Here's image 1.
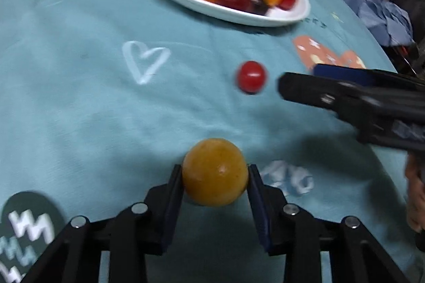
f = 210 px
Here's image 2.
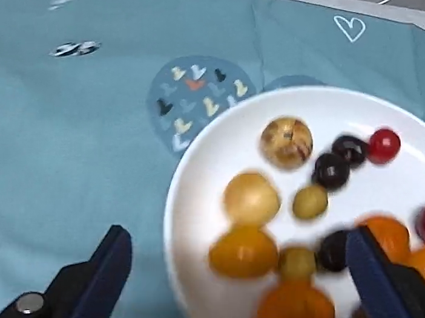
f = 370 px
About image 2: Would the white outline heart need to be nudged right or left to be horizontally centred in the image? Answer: left
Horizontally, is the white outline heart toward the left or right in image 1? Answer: left
